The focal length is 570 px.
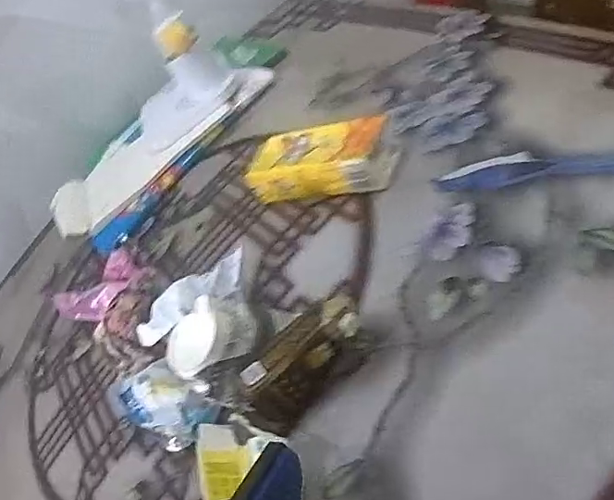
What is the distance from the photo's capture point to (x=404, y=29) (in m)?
0.646

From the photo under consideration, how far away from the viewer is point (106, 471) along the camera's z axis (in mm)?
435

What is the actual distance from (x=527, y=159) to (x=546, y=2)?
27.8 cm

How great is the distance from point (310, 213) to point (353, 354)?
159mm

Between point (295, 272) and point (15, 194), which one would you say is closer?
point (295, 272)

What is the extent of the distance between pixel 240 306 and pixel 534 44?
0.375 metres

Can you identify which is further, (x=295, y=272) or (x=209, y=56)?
(x=209, y=56)

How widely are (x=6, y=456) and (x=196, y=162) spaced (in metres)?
0.401

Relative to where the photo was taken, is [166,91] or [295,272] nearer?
[295,272]

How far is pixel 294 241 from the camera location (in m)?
0.479

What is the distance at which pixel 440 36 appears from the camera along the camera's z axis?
591mm

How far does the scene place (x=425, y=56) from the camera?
1.891ft

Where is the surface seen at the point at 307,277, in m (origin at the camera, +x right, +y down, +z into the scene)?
(0.000, 0.021, 0.442)

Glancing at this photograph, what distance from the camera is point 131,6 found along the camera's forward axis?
812 millimetres

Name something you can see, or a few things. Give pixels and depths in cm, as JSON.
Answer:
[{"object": "blue strip", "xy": [572, 166], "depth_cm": 37.7}, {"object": "carton", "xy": [221, 471], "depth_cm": 31.6}]

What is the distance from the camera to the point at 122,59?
0.840m

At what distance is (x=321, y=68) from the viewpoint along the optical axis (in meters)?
0.670

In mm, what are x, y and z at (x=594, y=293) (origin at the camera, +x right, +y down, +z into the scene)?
(168, 24, 305)
